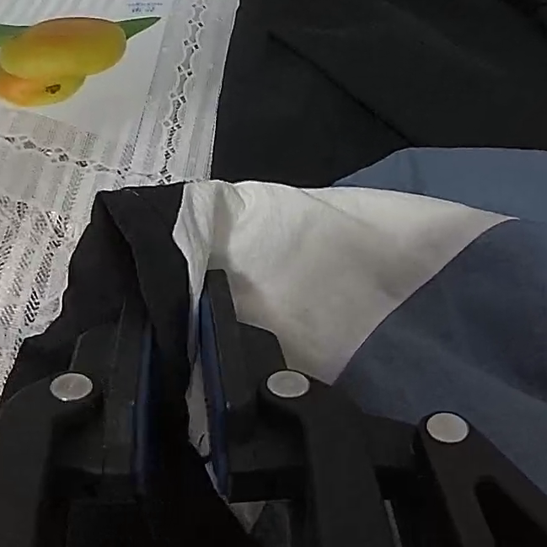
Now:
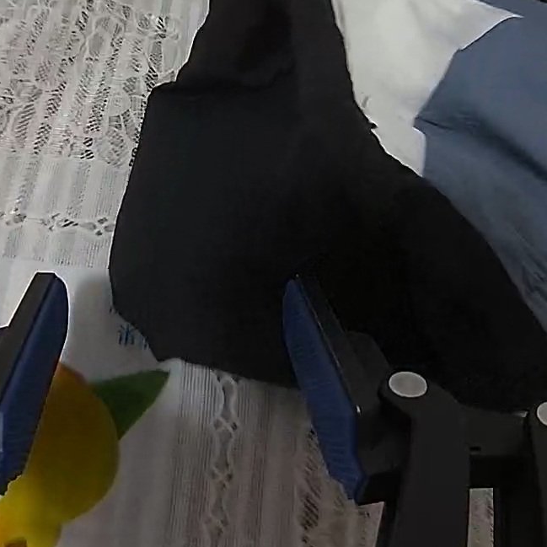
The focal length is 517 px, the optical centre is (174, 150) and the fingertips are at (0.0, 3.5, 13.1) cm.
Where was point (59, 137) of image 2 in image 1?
out of view
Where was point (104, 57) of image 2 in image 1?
out of view
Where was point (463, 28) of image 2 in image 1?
[414, 264]
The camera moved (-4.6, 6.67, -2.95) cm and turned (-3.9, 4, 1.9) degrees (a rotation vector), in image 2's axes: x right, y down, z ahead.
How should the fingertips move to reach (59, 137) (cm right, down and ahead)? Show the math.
Same point in image 1: out of view, so can't triangulate
Depth ≈ 16.3 cm
Right of the camera = (x − centre x) × depth / focal length = (59 − 174) × 16.3 / 517 = -3.6 cm
Down from the camera = (y − centre y) × depth / focal length = (137 − 150) × 16.3 / 517 = -0.4 cm
From the fingertips = (right, down, depth) − fingertips = (-3.6, -0.4, 16.3) − (0.0, 3.5, 13.1) = (-3.6, -3.9, 3.2) cm
Is that point where the fingertips would close? no
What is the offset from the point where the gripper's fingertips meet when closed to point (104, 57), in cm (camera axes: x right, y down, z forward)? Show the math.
Same point in image 1: out of view, so can't triangulate
Depth ≈ 18.5 cm
Right of the camera = (x − centre x) × depth / focal length = (104 − 174) × 18.5 / 517 = -2.5 cm
Down from the camera = (y − centre y) × depth / focal length = (57 − 150) × 18.5 / 517 = -3.3 cm
From the fingertips = (right, down, depth) − fingertips = (-2.5, -3.3, 18.5) − (0.0, 3.5, 13.1) = (-2.5, -6.8, 5.4) cm
Is that point where the fingertips would close? no
